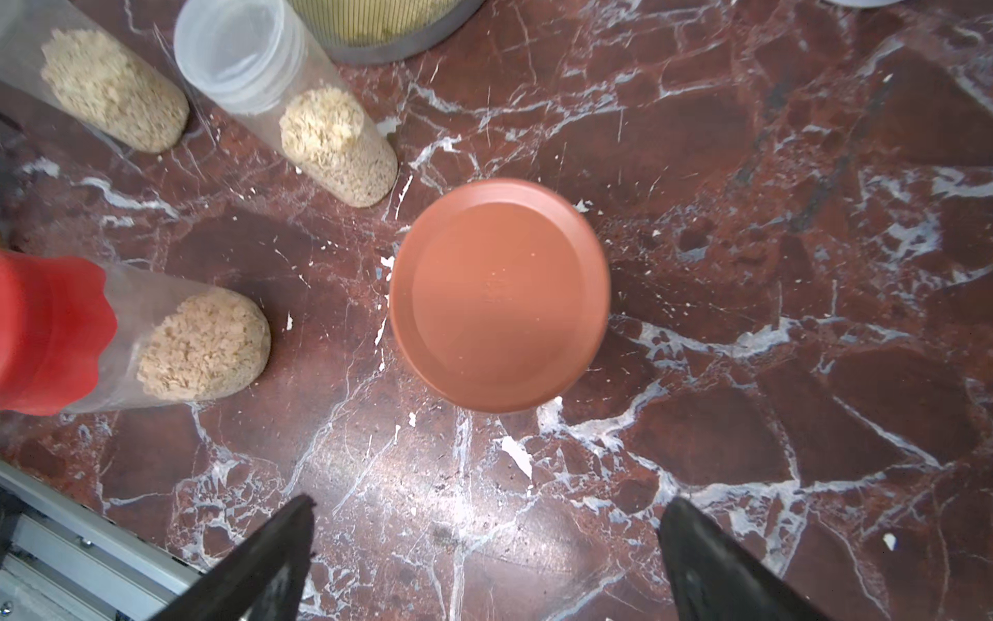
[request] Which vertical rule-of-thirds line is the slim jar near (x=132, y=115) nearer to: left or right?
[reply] left
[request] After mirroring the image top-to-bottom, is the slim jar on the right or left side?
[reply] left
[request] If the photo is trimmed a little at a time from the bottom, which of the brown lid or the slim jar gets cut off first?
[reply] the brown lid
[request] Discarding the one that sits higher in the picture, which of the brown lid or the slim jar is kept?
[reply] the brown lid
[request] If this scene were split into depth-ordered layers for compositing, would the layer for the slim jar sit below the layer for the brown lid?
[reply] yes
